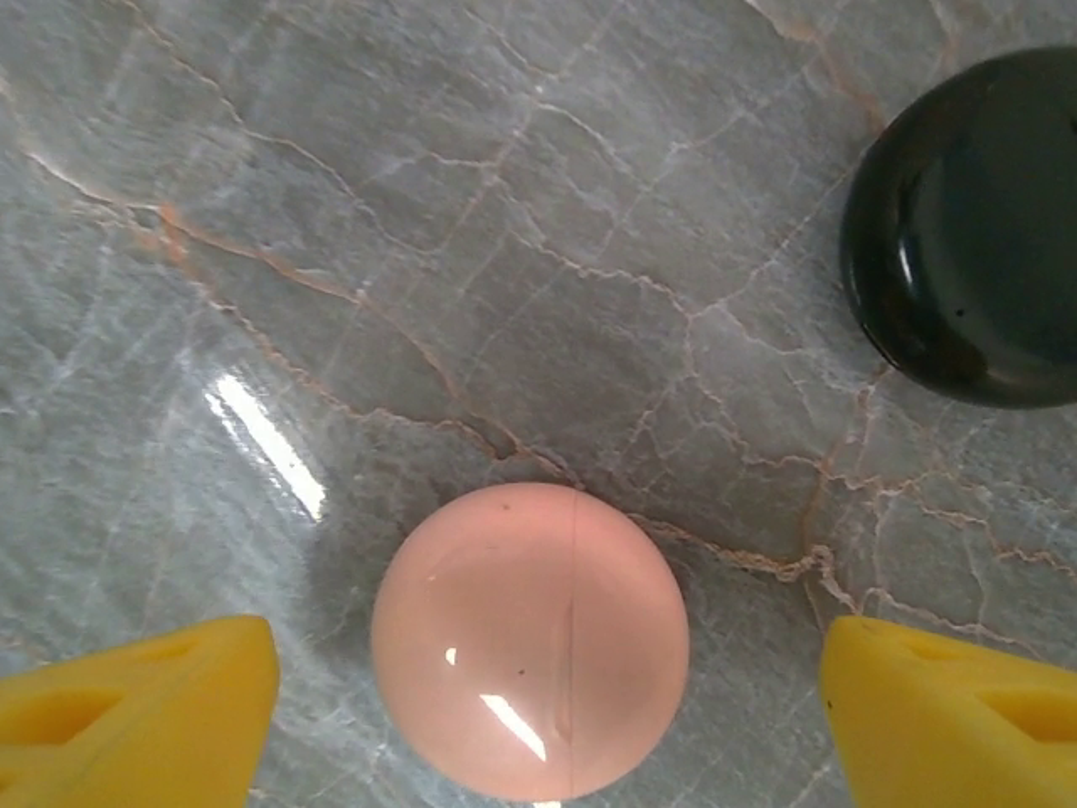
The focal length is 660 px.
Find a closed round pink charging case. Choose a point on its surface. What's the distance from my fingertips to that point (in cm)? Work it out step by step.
Where the fingertips would meet: at (547, 645), depth: about 9.3 cm
Closed round pink charging case: at (529, 640), depth: about 9.6 cm
Ahead = object depth - fingertip depth = 9.6 - 9.3 = 0.3 cm
Right of the fingertips: about -0.3 cm
Down from the fingertips: about 0.0 cm
Total distance = sqrt(ahead^2 + right^2 + down^2) = sqrt(0.3^2 + (-0.3)^2 + 0.0^2) = 0.4 cm
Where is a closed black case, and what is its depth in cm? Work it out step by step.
Position in the image: (968, 219)
Opposite edges: (957, 74), (957, 398)
Apparent span = 398 - 74 = 324 px
Actual span: about 4.4 cm
Distance from the camera = focal length * actual span / apparent span = 660 * 4.4 / 324 = 9.0 cm
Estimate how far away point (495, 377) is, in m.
0.111
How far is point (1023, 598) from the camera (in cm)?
11.0
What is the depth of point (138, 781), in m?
0.064
